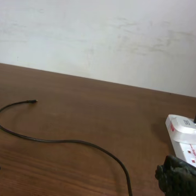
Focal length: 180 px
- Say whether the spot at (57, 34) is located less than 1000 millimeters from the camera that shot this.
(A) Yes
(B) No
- (A) Yes
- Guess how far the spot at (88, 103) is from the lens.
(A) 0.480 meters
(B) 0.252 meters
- (A) 0.480 meters
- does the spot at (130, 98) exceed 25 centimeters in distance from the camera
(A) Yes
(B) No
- (A) Yes
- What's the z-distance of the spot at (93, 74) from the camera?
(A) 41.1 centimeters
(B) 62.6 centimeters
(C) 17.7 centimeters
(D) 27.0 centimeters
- (B) 62.6 centimeters
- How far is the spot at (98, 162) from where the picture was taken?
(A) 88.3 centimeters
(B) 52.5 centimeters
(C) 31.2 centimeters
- (C) 31.2 centimeters
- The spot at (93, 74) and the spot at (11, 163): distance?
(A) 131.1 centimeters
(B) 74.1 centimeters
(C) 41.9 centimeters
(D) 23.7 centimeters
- (C) 41.9 centimeters
